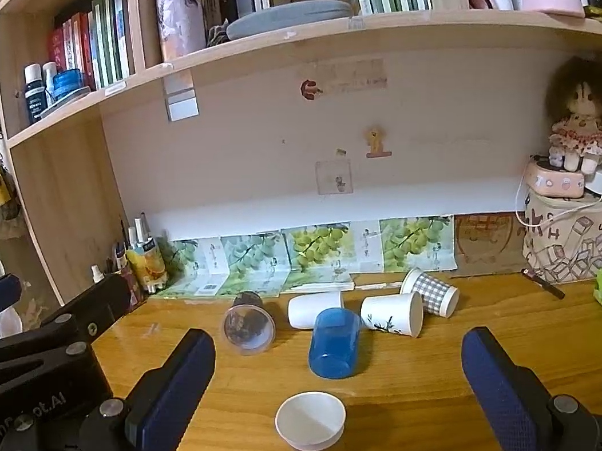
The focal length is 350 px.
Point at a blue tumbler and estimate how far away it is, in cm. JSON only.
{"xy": [335, 336], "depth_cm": 48.0}
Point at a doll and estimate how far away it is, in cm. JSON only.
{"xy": [586, 99], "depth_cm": 47.6}
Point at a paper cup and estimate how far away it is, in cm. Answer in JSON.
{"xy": [310, 418], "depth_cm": 33.1}
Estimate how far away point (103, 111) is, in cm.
57.4
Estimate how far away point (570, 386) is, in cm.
36.5
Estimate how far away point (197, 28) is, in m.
0.373
